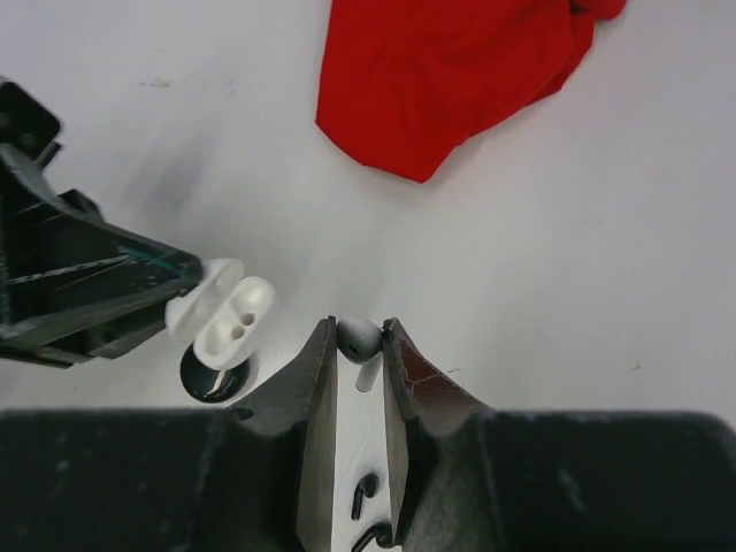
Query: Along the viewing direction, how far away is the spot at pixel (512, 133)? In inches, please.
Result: I'd estimate 14.2 inches.
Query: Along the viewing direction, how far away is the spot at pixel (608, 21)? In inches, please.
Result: I'd estimate 14.9 inches.
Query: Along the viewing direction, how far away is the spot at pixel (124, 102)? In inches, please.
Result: I'd estimate 15.6 inches.
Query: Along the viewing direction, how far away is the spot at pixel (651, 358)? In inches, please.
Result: I'd estimate 12.2 inches.
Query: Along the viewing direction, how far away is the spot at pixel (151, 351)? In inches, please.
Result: I'd estimate 13.3 inches.
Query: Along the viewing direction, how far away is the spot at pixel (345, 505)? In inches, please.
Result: I'd estimate 11.8 inches.
